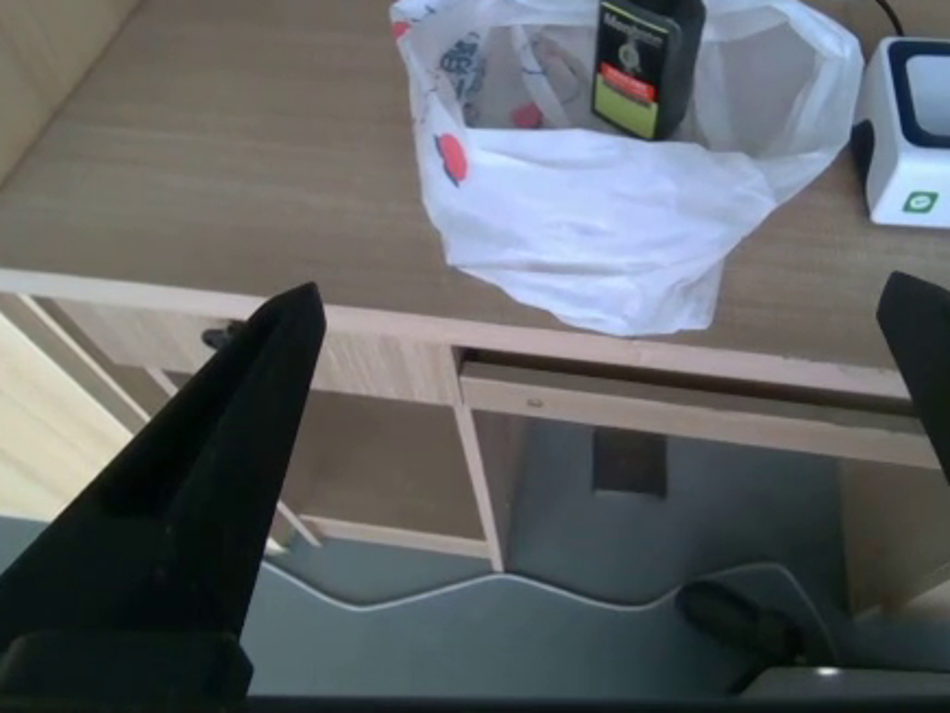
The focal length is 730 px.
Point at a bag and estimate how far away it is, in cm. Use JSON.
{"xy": [591, 219], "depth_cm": 36.3}
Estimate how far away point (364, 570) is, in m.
1.025
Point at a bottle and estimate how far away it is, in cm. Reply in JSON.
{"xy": [650, 7], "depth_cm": 41.9}
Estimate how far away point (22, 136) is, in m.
0.495
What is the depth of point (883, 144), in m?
0.438
